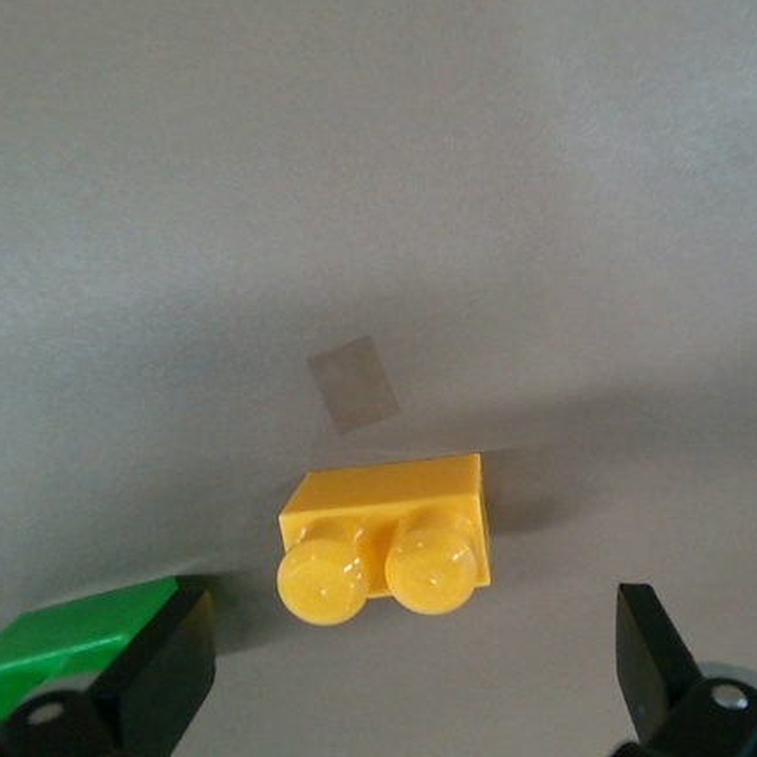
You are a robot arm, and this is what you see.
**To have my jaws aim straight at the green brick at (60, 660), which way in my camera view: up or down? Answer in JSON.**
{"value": "down"}

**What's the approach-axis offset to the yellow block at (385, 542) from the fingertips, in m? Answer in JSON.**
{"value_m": 0.045}

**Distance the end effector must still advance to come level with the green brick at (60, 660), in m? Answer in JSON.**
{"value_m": 0.052}

